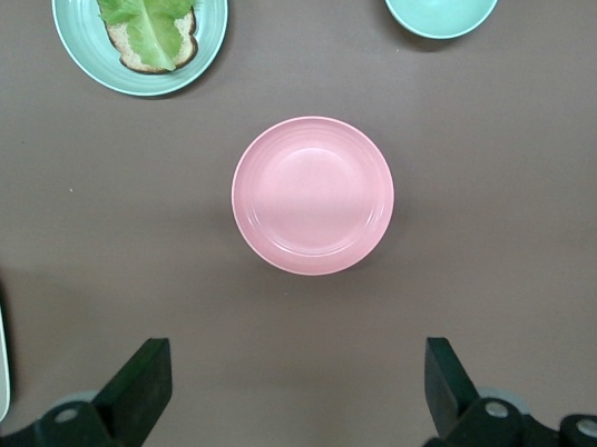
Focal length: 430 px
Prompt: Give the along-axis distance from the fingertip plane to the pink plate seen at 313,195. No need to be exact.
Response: around 0.39 meters

